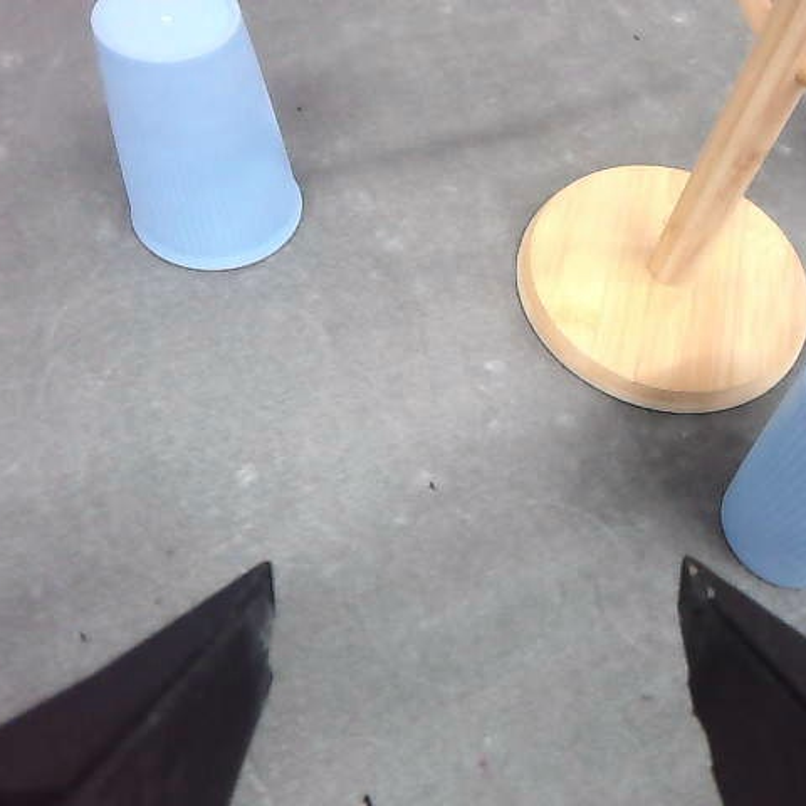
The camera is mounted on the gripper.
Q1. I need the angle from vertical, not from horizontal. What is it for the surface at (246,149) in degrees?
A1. 4°

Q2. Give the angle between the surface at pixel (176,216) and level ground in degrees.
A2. 82°

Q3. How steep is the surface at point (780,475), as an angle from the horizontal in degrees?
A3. 84°

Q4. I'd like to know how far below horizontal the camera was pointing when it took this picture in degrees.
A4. 61°

